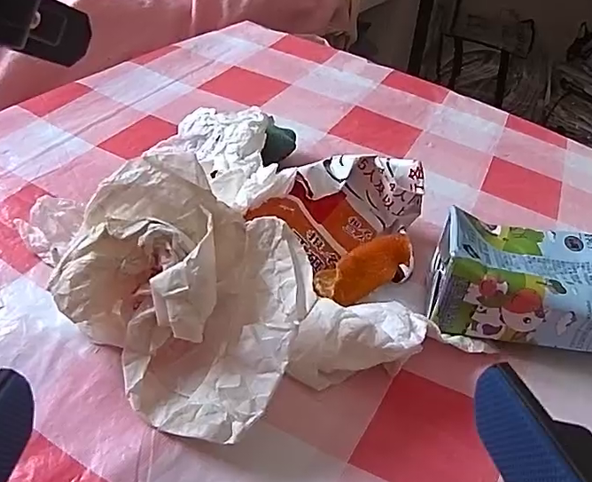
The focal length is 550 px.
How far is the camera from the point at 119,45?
0.44 metres

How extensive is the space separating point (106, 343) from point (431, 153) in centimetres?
25.8

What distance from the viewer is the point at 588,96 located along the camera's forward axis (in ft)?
4.11

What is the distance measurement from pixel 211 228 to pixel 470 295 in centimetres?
11.2

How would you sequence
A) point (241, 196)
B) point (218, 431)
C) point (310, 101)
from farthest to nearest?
point (310, 101) > point (241, 196) > point (218, 431)

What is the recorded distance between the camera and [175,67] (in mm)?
433

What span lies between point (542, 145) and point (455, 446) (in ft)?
0.97

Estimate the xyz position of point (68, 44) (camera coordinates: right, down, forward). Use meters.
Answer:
(-0.069, -0.060, 0.149)

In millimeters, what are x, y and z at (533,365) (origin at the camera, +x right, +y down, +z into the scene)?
(110, 57, 232)

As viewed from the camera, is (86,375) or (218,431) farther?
(86,375)

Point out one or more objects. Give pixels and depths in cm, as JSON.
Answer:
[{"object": "toppled blue carton", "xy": [555, 288], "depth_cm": 21.9}]

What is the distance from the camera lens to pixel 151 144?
34.1 centimetres

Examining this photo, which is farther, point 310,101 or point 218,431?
point 310,101

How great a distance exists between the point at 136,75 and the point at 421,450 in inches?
13.76

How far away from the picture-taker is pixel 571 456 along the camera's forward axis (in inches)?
3.12

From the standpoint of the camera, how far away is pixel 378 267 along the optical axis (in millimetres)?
248

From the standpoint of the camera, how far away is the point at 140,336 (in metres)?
0.20

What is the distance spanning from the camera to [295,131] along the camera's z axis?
374 millimetres
